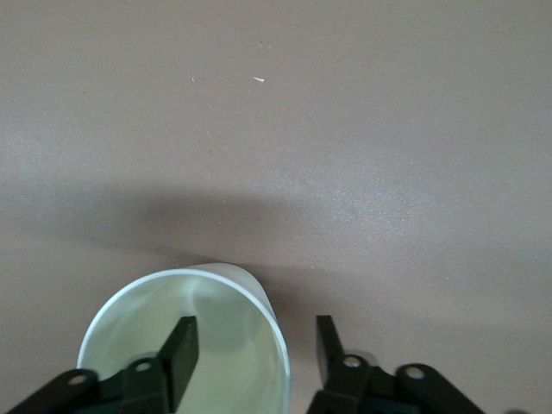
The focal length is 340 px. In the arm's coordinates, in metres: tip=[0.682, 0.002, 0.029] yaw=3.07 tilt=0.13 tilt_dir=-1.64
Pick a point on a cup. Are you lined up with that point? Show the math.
Cup: pixel (240, 375)
Spot straight below the gripper: (258, 314)
Gap right in the image ≈ -0.010 m
Gap up in the image ≈ -0.030 m
Image right, in the arm's axes = (cos(yaw), sin(yaw)) = (cos(3.07), sin(3.07)) = (-0.997, 0.072)
Image up, in the arm's axes = (-sin(yaw), cos(yaw)) = (-0.072, -0.997)
Move = gap right × image right + gap up × image up = -0.010 × (-0.997, 0.072) + (-0.030) × (-0.072, -0.997) = (0.012, 0.029) m
New position = tip + move = (0.682, 0.002) + (0.012, 0.029) = (0.694, 0.031) m
Distance to move = √(0.012² + 0.029²) = 0.031 m
Lined up (within 0.02 m)? 0.031 ≥ 0.02, so no
